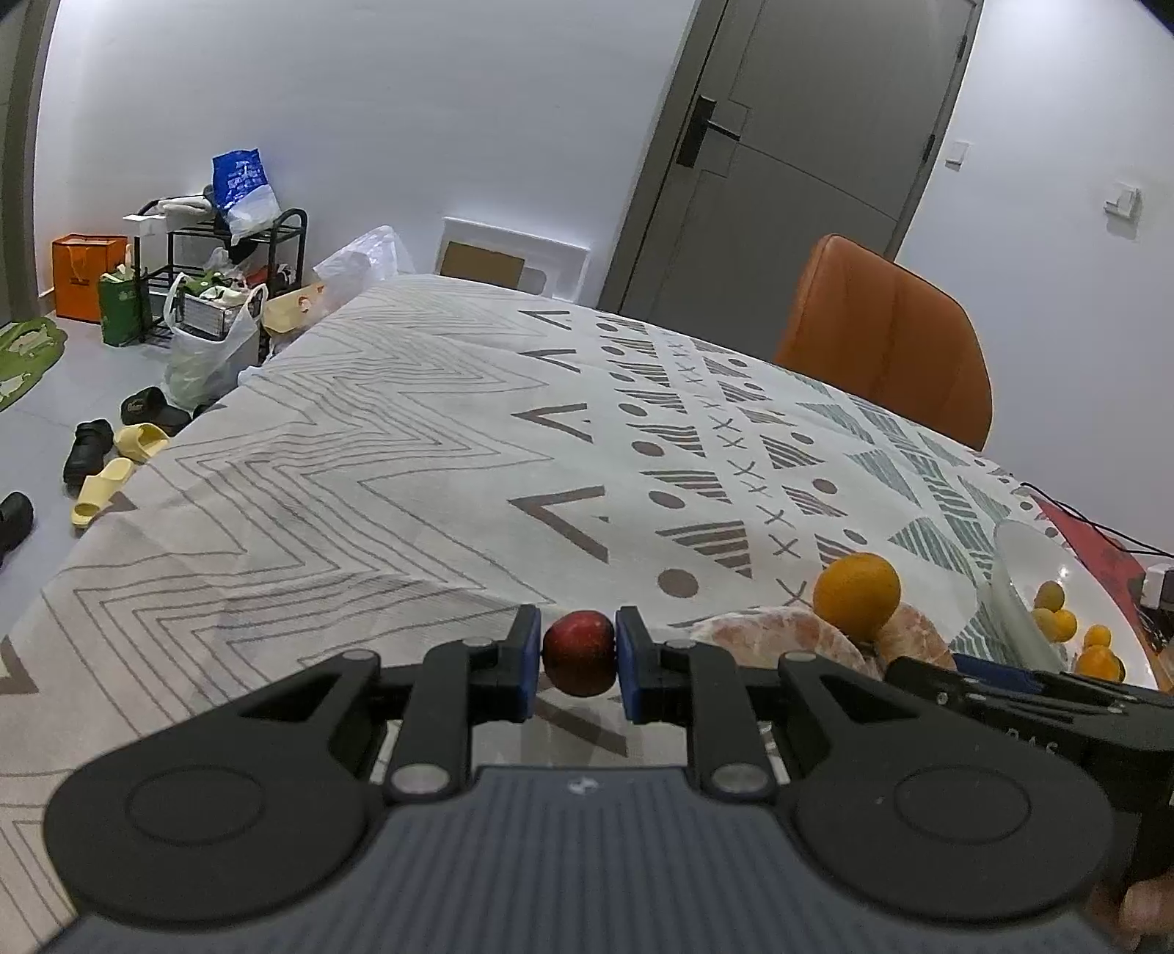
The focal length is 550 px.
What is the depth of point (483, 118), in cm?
133.5
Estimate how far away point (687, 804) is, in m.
0.054
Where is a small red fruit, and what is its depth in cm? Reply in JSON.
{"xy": [580, 652], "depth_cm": 12.7}
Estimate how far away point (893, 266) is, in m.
0.764
